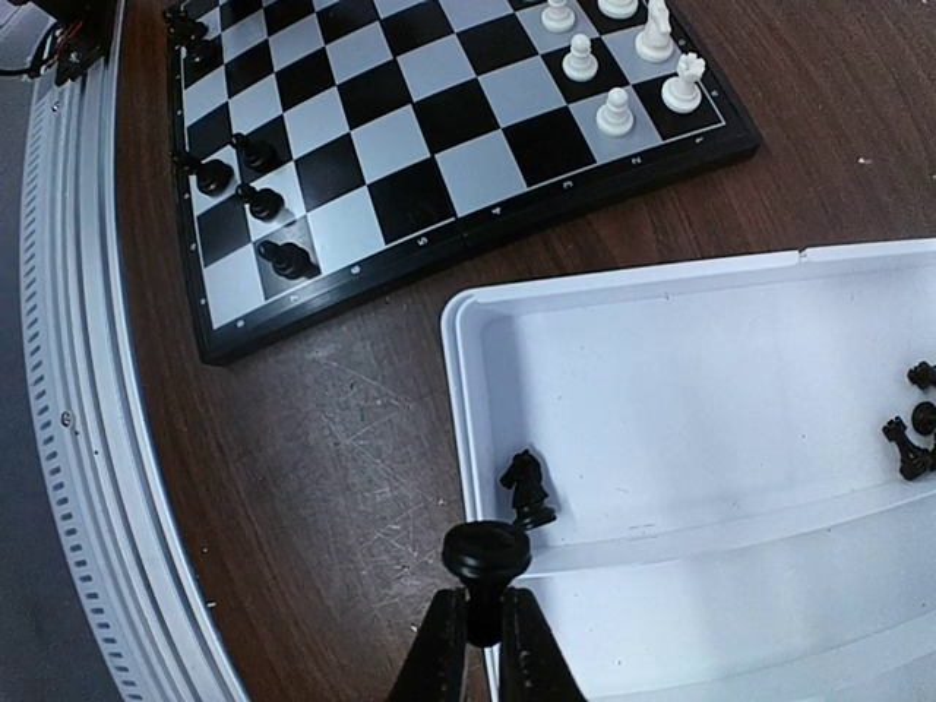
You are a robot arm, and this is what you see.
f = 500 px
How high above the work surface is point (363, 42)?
16 millimeters.
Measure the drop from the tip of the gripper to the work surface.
112 millimeters.
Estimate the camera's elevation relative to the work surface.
208 millimeters.
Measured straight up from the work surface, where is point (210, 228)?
16 millimeters.
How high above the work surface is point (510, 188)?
16 millimeters.
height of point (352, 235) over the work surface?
16 millimeters.
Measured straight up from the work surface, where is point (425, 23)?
17 millimeters.
